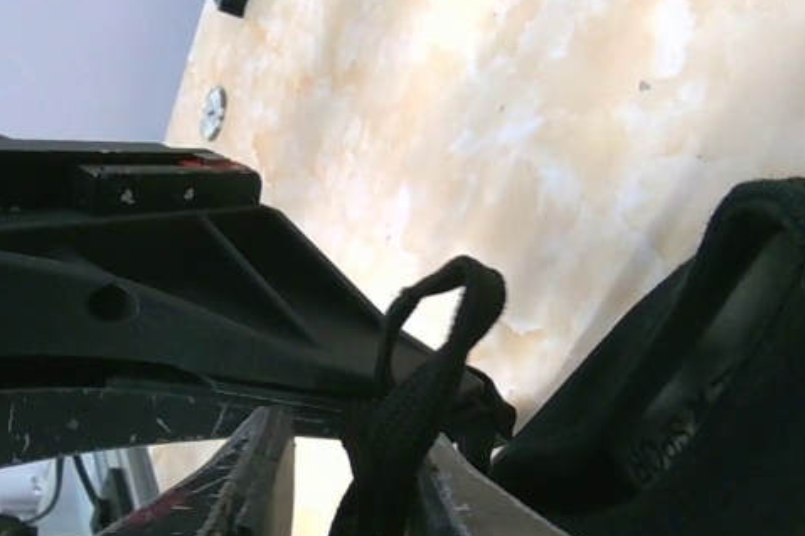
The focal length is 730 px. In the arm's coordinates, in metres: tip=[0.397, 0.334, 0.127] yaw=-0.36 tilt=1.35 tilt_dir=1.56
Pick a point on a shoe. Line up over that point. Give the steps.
Shoe: pixel (802, 383)
Where the gripper would land: (543, 442)
Error right in the picture ≈ 0.067 m
Error up in the picture ≈ 0.003 m
Picture right, in the arm's axes = (cos(yaw), sin(yaw)) = (cos(-0.36), sin(-0.36)) = (0.936, -0.352)
Picture up, in the arm's axes = (-sin(yaw), cos(yaw)) = (0.352, 0.936)
Move = error right · picture right + error up · picture up = 0.067 · (0.936, -0.352) + 0.003 · (0.352, 0.936) = (0.064, -0.021) m
Goal = tip + move = (0.397, 0.334) + (0.064, -0.021) = (0.461, 0.313) m
Length of the move = √(0.064² + (-0.021)²) = 0.067 m
Lined up before the move (within 0.02 m)? 0.067 ≥ 0.02, so no
